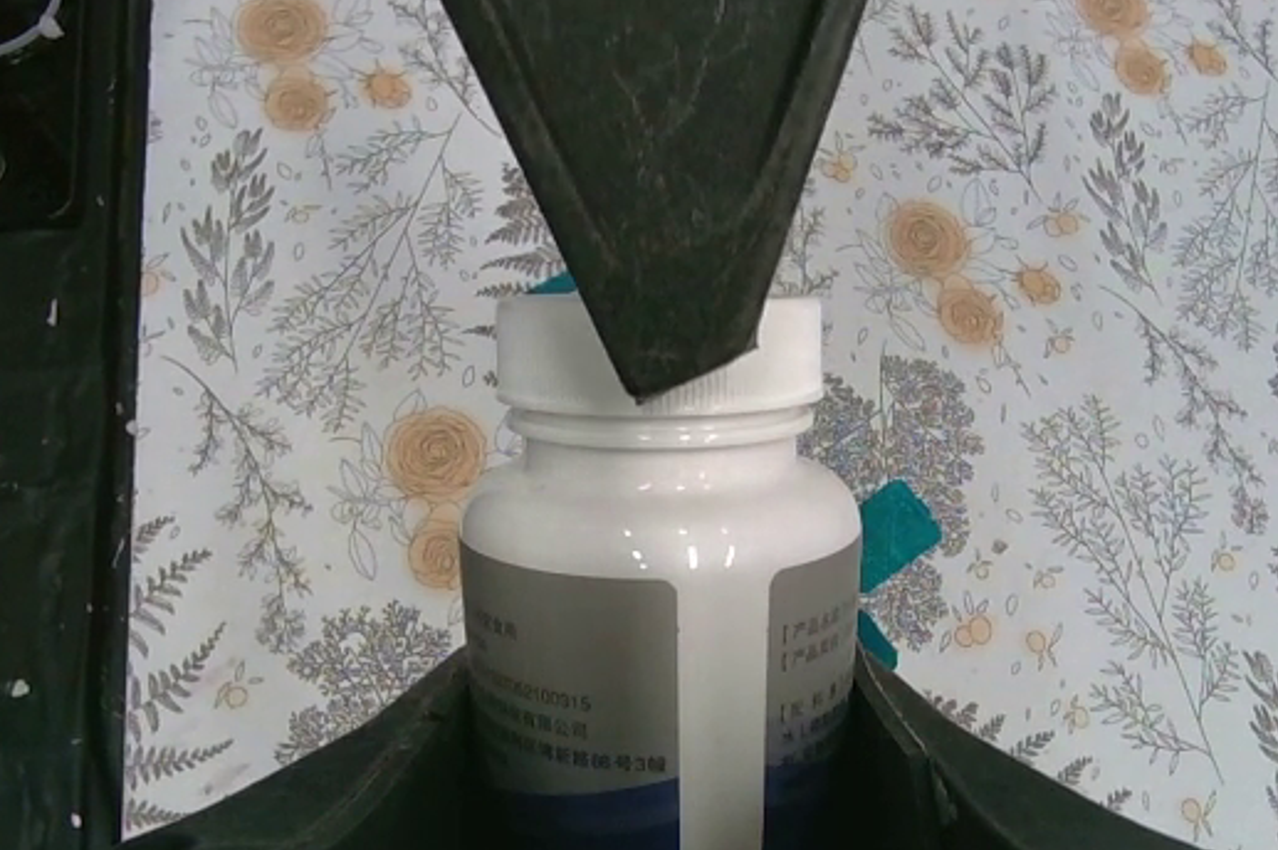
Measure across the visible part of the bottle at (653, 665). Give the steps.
True span ≈ 4.6 cm
Edges: (470, 665), (851, 665)
Span in pixels = 851 - 470 = 381 px
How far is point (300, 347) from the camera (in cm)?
38.9
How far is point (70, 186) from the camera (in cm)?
39.3
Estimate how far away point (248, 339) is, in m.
0.39
